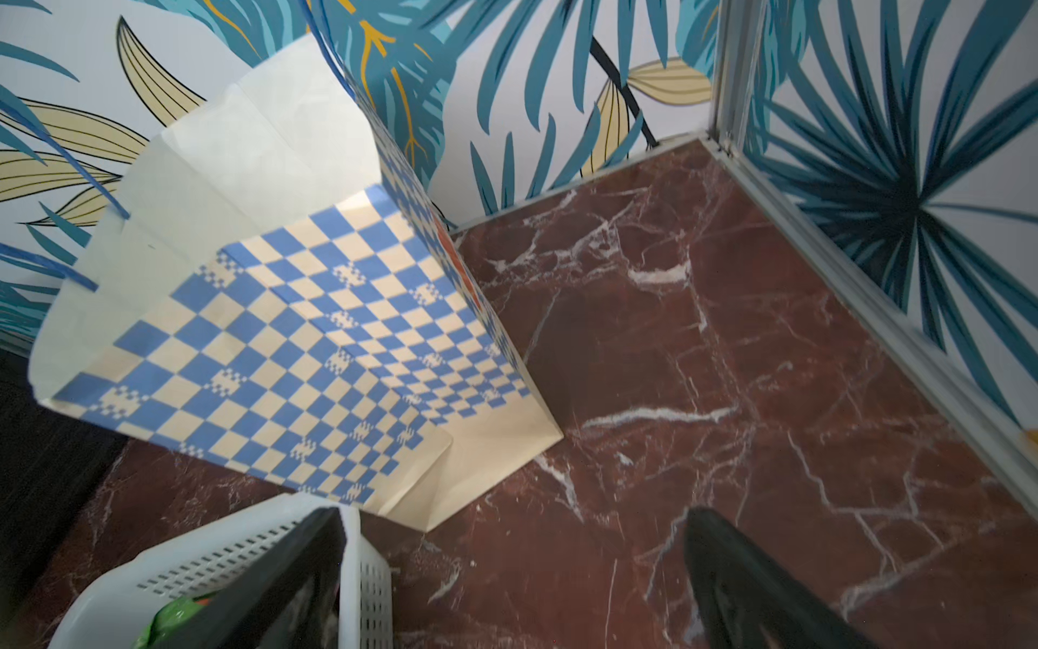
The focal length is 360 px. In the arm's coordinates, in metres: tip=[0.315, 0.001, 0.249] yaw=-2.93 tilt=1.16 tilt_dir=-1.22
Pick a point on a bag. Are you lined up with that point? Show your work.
Bag: pixel (286, 339)
Going straight down, the gripper lands at: (612, 597)
Gap right in the image ~ -0.117 m
Gap up in the image ~ 0.083 m
Image right, in the arm's axes = (cos(yaw), sin(yaw)) = (cos(-2.93), sin(-2.93)) = (-0.978, -0.210)
Image up, in the arm's axes = (-sin(yaw), cos(yaw)) = (0.210, -0.978)
Move = gap right * image right + gap up * image up = -0.117 * (-0.978, -0.210) + 0.083 * (0.210, -0.978) = (0.132, -0.057) m
Goal = tip + move = (0.315, 0.001) + (0.132, -0.057) = (0.447, -0.056) m
Length of the move = sqrt(0.132**2 + (-0.057)**2) = 0.144 m
Lined up (within 0.02 m)? 0.144 >= 0.02, so no
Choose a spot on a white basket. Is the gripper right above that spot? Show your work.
White basket: pixel (189, 566)
Going straight down, the gripper lands at: (612, 597)
Gap right in the image ~ -0.322 m
Gap up in the image ~ 0.017 m
Image right, in the arm's axes = (cos(yaw), sin(yaw)) = (cos(-2.93), sin(-2.93)) = (-0.978, -0.210)
Image up, in the arm's axes = (-sin(yaw), cos(yaw)) = (0.210, -0.978)
Move = gap right * image right + gap up * image up = -0.322 * (-0.978, -0.210) + 0.017 * (0.210, -0.978) = (0.318, 0.051) m
Goal = tip + move = (0.315, 0.001) + (0.318, 0.051) = (0.633, 0.052) m
Length of the move = sqrt(0.318**2 + 0.051**2) = 0.322 m
Lined up (within 0.02 m)? 0.322 >= 0.02, so no
